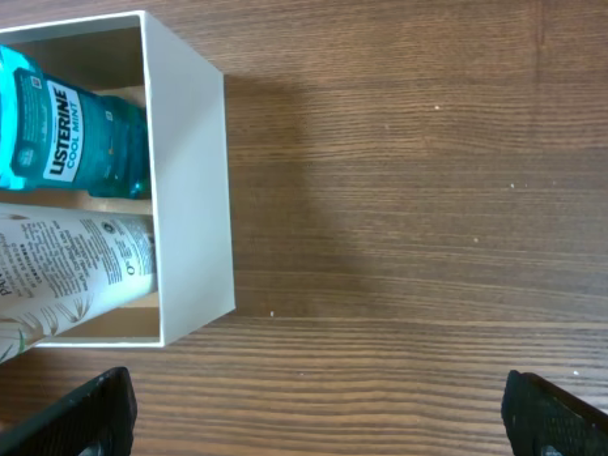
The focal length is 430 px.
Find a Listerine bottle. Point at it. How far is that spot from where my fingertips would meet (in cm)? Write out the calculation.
Where the fingertips would meet: at (328, 389), depth: about 9.5 cm
Listerine bottle: at (17, 132), depth: about 21.8 cm
Forward = object depth - fingertip depth = 21.8 - 9.5 = 12.3 cm
Right of the fingertips: about -16.1 cm
Down from the fingertips: about -8.8 cm
Distance = sqrt(forward^2 + right^2 + down^2) = sqrt(12.3^2 + (-16.1)^2 + (-8.8)^2) = 22.1 cm
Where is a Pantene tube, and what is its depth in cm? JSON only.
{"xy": [29, 268], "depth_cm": 17.8}
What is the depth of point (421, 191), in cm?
30.6
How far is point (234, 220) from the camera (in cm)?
33.1
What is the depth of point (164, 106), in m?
0.240
